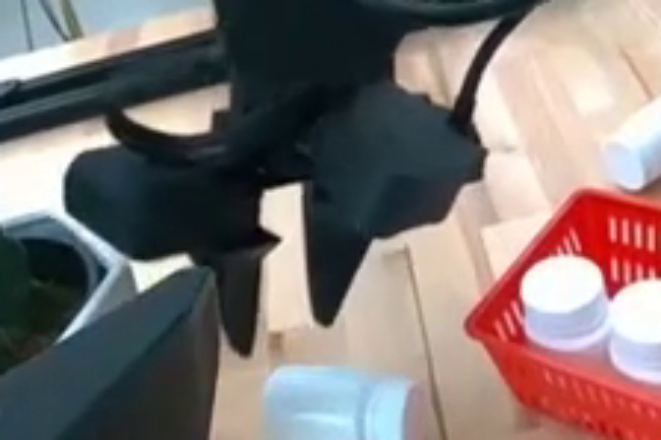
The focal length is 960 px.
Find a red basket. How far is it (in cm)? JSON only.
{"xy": [647, 240], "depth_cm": 44.1}
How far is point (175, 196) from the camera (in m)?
0.338
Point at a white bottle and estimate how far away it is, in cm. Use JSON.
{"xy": [343, 414], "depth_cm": 40.4}
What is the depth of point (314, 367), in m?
0.424
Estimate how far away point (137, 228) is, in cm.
32.6
